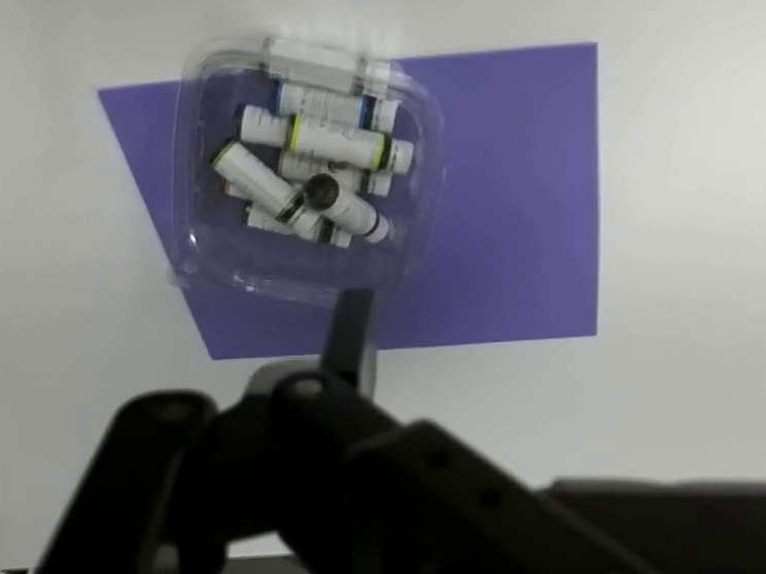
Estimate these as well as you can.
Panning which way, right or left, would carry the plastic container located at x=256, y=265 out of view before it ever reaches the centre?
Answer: right
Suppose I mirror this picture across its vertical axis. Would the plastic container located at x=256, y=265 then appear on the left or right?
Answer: right
